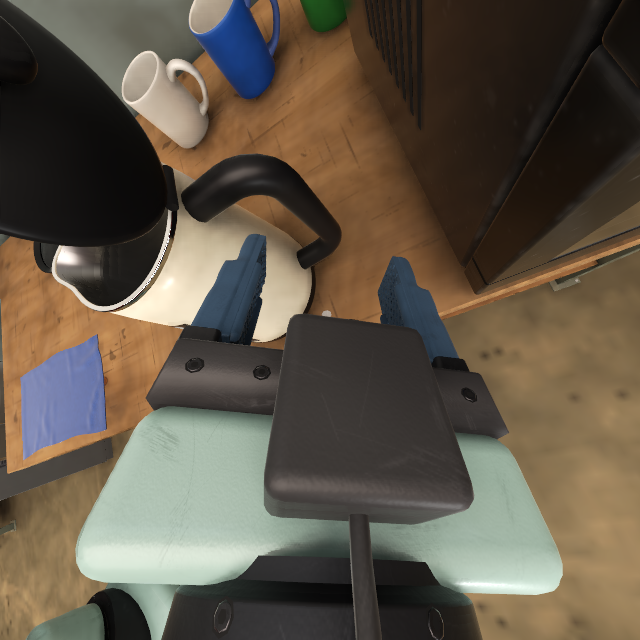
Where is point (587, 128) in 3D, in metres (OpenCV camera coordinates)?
(0.079, -0.056, 0.074)

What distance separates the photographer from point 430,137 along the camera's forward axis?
19.6 centimetres

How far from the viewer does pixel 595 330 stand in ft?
2.771

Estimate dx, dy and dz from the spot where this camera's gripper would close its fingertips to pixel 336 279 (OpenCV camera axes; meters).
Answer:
(0.017, -0.019, 0.170)

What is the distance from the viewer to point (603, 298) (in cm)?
84.5

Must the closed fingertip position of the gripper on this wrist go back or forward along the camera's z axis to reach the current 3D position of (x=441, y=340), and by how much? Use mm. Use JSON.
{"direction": "back", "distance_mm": 52}

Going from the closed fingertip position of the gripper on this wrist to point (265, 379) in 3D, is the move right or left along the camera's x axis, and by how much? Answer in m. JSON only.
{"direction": "left", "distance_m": 0.019}

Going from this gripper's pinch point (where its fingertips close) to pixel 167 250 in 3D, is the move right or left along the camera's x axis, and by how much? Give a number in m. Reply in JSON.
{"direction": "left", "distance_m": 0.101}

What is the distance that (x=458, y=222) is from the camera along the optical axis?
21.3 centimetres

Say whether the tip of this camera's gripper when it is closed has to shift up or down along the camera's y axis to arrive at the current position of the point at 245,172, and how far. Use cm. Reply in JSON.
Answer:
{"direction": "up", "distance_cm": 5.7}

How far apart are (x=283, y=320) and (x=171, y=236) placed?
15.5cm

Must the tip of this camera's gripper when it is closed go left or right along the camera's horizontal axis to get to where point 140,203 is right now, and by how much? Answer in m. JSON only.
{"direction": "left", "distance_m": 0.098}

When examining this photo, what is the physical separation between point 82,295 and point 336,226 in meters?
0.214

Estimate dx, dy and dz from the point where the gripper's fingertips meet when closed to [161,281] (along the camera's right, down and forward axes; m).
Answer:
(-0.110, 0.007, 0.014)

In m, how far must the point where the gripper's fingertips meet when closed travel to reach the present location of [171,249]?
0.102

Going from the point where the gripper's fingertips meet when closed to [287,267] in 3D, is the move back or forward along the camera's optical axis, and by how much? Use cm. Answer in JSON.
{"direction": "forward", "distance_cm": 11.7}

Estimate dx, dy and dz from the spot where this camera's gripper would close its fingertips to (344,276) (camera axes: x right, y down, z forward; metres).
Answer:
(0.027, -0.022, 0.167)

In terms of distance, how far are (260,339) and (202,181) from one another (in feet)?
0.629

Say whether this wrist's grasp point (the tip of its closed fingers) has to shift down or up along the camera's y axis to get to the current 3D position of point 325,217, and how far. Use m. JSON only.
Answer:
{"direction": "up", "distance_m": 0.056}

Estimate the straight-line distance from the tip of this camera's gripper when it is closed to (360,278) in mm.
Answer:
166
